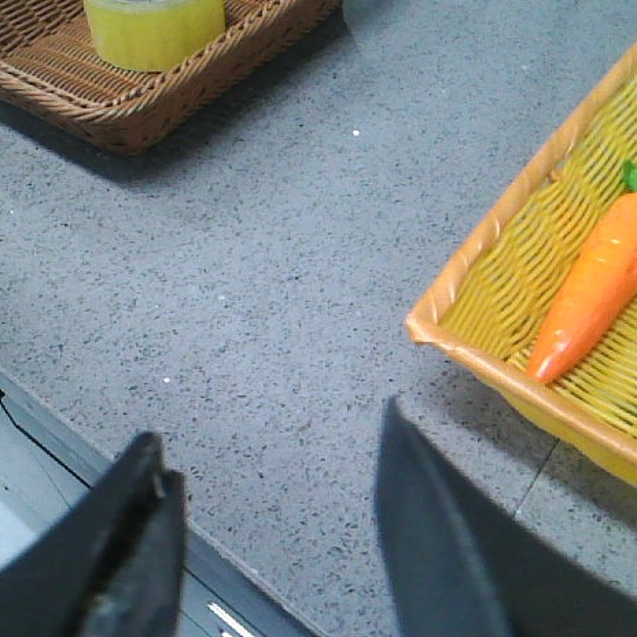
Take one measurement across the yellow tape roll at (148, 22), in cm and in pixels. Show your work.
Physical size ≈ 10.4 cm
Opposite edges: (89, 24), (224, 24)
Size in the image = 224 - 89 = 135 px
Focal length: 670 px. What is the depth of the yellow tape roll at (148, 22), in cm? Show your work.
Distance from the camera = focal length · physical size / size in the image = 670 · 10.4 / 135 = 51.6 cm
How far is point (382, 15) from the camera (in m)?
0.601
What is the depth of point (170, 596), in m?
0.104
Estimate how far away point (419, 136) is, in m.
0.488
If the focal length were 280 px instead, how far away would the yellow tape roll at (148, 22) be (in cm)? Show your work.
Distance from the camera = focal length · physical size / size in the image = 280 · 10.4 / 135 = 21.6 cm
